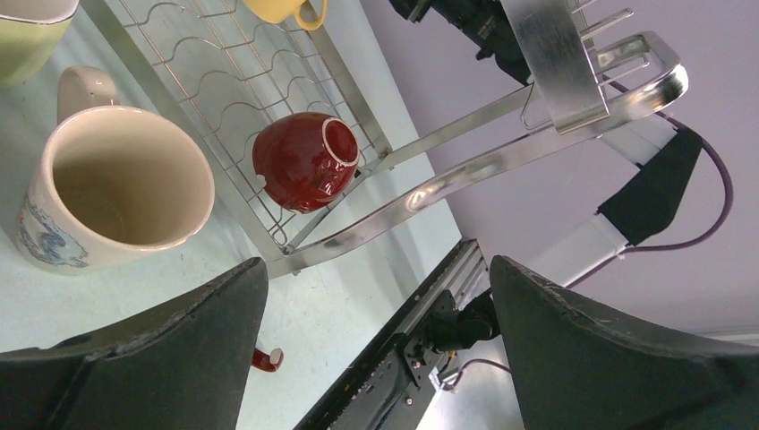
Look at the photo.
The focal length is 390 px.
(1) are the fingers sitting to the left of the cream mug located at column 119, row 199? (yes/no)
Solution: No
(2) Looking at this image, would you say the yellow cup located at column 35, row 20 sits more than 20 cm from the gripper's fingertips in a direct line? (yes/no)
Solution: Yes
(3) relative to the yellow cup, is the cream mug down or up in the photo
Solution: Down
